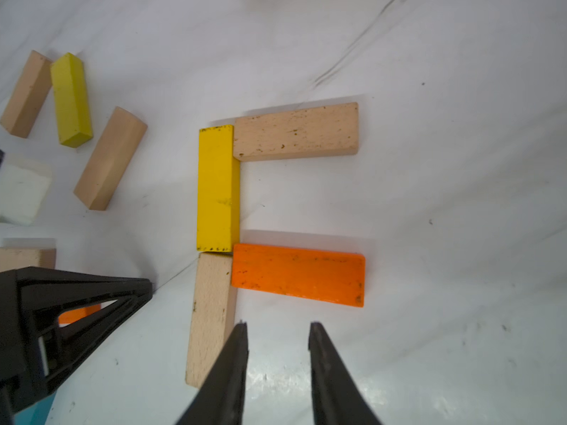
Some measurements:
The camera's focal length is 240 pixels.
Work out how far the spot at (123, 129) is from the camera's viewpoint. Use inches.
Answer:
~7.9 in
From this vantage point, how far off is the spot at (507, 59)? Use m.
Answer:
~0.144 m
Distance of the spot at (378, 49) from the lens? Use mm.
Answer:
~163 mm
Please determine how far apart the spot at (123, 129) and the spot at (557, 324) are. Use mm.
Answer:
~318 mm
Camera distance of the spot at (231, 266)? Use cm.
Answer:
~16.9 cm
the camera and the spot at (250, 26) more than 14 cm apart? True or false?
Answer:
True
